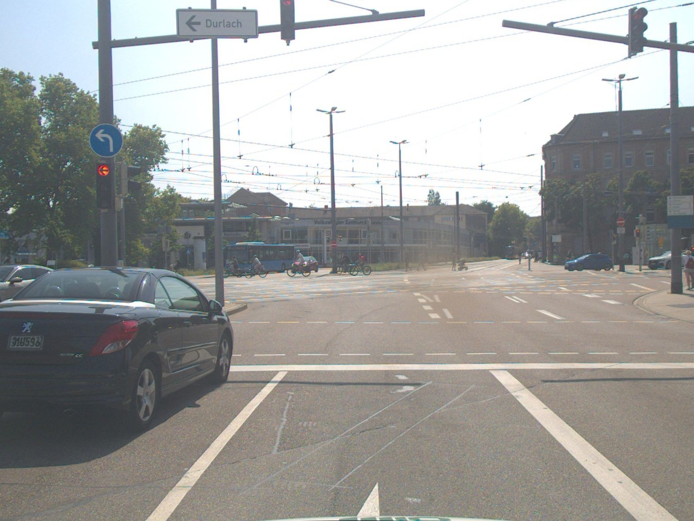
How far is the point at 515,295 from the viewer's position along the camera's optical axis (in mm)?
27373

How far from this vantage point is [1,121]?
61.0 meters

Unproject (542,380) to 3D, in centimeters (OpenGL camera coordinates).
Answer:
(248, -145, -885)

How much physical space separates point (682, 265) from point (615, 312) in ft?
32.3

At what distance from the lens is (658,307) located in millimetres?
22086

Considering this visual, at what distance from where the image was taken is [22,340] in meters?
5.98

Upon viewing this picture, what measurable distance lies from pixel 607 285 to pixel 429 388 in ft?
91.9

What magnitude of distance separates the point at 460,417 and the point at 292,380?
2.80 metres

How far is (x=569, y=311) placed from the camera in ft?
66.9

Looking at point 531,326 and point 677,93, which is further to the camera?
point 677,93

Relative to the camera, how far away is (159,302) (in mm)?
6227

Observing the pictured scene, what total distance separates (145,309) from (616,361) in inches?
290

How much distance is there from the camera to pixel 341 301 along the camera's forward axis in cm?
2434

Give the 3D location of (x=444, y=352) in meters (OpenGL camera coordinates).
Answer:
(1.61, -1.44, -11.51)

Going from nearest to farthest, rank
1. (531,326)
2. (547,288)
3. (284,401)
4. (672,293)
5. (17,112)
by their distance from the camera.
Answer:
(284,401)
(531,326)
(672,293)
(547,288)
(17,112)

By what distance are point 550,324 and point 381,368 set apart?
7.83 metres

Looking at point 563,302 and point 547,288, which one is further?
point 547,288

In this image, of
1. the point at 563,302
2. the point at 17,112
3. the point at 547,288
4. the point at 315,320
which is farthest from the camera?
the point at 17,112

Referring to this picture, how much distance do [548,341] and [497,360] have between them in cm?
285

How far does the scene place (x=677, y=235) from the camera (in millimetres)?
28162

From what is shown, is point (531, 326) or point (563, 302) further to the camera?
point (563, 302)

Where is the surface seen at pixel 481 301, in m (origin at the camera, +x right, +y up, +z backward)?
(4.73, -1.36, -24.55)

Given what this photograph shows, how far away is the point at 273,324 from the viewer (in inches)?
645
